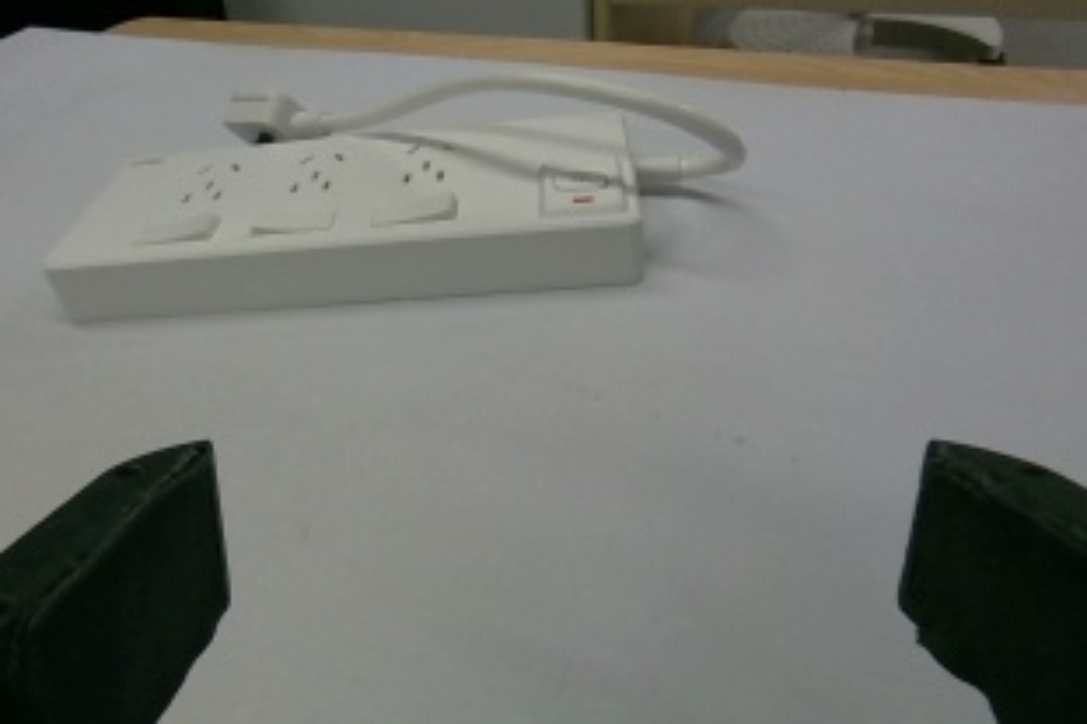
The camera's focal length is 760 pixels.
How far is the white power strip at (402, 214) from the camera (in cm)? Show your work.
Real span ≈ 20.9 cm
Opposite edges: (62, 242), (633, 196)
Apparent span = √((633 − 62)² + (242 − 196)²) = 573 px
Distance = focal length × real span / apparent span = 760 × 20.9 / 573 = 27.7 cm
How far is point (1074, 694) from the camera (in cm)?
7.0
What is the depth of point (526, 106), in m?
0.379
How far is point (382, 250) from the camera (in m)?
0.257
